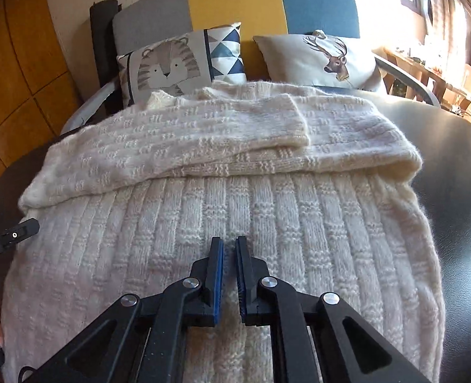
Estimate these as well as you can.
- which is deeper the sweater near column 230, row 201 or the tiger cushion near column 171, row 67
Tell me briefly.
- The tiger cushion, I'd say.
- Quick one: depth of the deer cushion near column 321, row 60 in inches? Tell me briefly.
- The deer cushion near column 321, row 60 sits about 21.3 inches away.
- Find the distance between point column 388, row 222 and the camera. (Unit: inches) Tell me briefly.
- I'd estimate 4.5 inches.
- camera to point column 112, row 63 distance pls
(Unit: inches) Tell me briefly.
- 27.5 inches, roughly.
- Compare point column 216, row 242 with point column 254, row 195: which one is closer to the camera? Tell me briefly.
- The nearer one is point column 216, row 242.
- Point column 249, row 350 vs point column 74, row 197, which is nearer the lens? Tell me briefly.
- Point column 249, row 350 is the nearer one.
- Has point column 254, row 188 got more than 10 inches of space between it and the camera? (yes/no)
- no
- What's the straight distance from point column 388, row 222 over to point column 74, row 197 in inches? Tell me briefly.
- It's about 11.4 inches.
